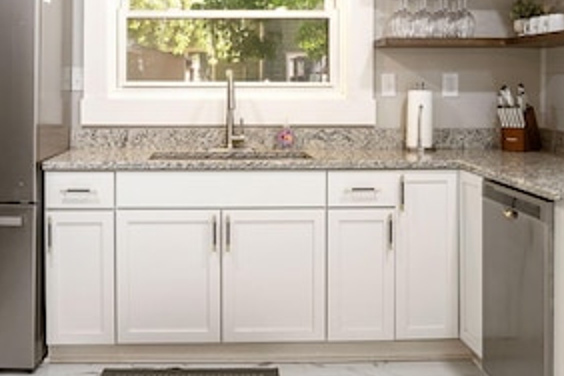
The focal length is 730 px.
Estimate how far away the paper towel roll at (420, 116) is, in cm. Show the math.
Opposite edges: (419, 89), (419, 151)
Real size ≈ 31.0 cm
Apparent size = 151 − 89 = 62 px
Depth = focal length × real size / apparent size = 730 × 31.0 / 62 = 365.0 cm
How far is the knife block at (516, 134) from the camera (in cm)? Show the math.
Opposite edges: (528, 105), (528, 152)
Real size ≈ 23.1 cm
Apparent size = 152 − 105 = 47 px
Depth = focal length × real size / apparent size = 730 × 23.1 / 47 = 358.8 cm
